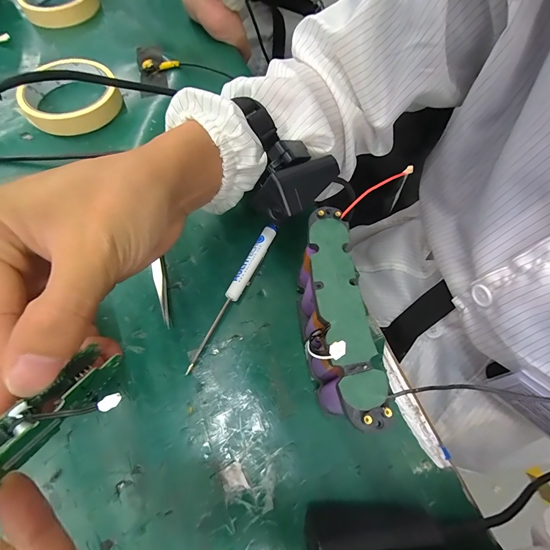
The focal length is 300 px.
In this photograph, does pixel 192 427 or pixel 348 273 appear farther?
pixel 192 427

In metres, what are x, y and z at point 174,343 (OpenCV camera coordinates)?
(-0.074, 0.050, 0.225)

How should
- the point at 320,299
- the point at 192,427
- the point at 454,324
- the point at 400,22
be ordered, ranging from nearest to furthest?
1. the point at 320,299
2. the point at 192,427
3. the point at 400,22
4. the point at 454,324

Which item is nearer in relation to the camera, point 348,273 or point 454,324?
point 348,273

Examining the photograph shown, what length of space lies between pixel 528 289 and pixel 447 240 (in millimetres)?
127

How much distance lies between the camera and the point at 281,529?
184 millimetres

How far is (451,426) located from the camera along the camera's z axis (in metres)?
0.335

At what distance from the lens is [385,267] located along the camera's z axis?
0.394 metres

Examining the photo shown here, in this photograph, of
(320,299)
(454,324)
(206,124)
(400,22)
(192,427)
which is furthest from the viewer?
(454,324)

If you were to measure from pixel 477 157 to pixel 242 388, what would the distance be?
274mm

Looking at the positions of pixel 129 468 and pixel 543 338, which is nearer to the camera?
pixel 129 468

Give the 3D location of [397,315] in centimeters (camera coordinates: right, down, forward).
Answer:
(14.8, 4.9, 36.9)

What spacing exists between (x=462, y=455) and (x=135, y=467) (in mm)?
346

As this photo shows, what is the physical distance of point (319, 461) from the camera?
199mm

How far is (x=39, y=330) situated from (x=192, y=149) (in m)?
0.114

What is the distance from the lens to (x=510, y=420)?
0.315 meters

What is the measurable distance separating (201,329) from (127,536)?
12.7cm

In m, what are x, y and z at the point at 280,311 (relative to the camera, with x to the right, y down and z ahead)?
(0.004, 0.028, 0.237)

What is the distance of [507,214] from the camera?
245 mm

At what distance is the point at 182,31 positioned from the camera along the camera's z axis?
382mm

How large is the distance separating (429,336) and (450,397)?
68mm

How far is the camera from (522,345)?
236 millimetres

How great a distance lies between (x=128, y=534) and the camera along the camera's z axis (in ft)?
0.589
